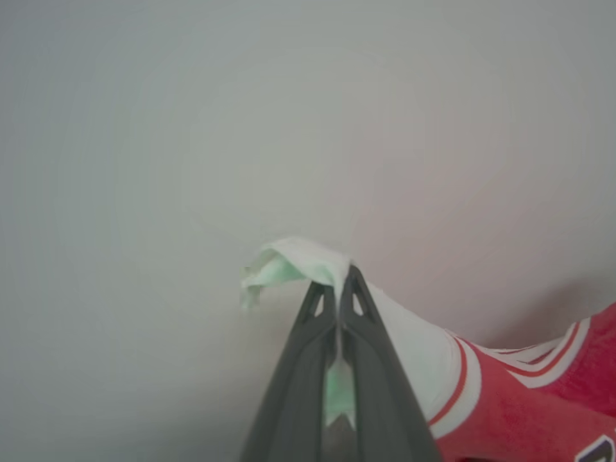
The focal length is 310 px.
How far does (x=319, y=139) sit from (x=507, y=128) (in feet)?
0.42

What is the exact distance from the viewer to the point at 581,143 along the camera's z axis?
0.21 metres

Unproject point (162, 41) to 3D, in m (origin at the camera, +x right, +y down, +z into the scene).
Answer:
(-0.071, -0.093, 0.162)

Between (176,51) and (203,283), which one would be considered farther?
(203,283)

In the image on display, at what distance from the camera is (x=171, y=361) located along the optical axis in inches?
10.00

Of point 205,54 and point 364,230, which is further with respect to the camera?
point 364,230

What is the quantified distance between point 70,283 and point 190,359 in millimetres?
101

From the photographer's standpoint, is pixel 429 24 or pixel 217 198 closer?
pixel 429 24

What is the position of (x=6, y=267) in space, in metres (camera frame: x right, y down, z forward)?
(-0.195, 0.024, 0.213)

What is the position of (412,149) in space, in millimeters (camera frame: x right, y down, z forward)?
(68, -54, 202)

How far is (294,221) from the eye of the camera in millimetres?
221

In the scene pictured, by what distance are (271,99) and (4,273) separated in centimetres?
20.8

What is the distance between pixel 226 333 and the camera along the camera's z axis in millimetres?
253

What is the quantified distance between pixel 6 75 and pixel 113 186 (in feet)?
0.22

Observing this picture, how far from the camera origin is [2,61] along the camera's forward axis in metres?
0.16

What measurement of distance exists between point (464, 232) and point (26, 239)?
303 mm

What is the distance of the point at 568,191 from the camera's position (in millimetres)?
230

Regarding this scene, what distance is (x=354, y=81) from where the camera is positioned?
7.01 inches

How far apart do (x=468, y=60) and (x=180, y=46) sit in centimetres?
15.7

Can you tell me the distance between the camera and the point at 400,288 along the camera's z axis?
0.862 ft

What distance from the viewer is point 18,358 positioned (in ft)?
0.75
